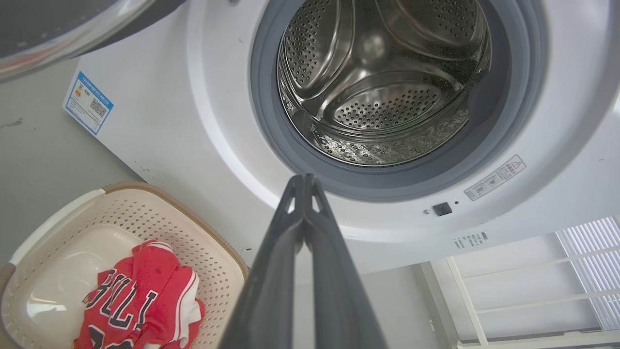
Q: Tell me: point <113, 99> or point <521, 109>, which is nearer the camera?
A: point <521, 109>
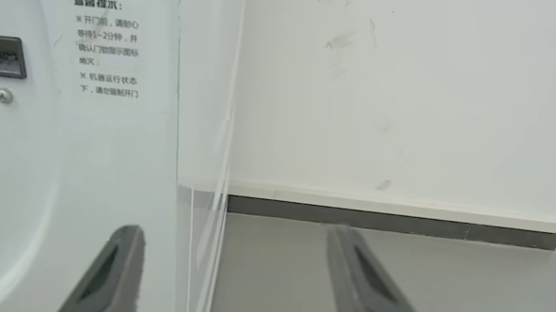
Q: Tell me: point <69, 79> or point <284, 178>, which is nearer the camera?
A: point <69, 79>
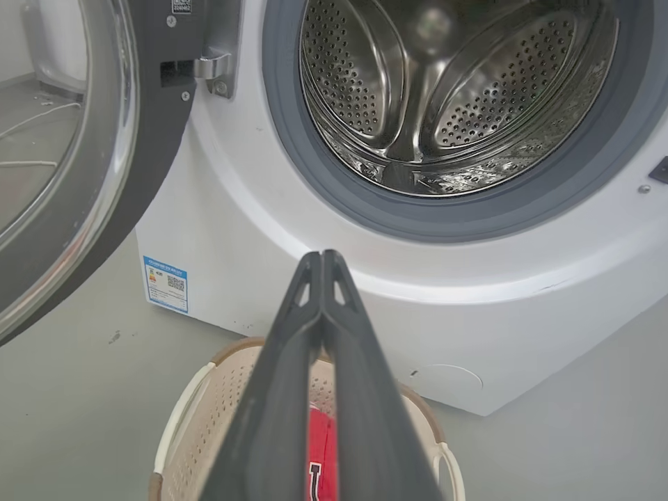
Q: Tell me: point <389, 317> or point <633, 56>, which is nearer the camera?
A: point <633, 56>
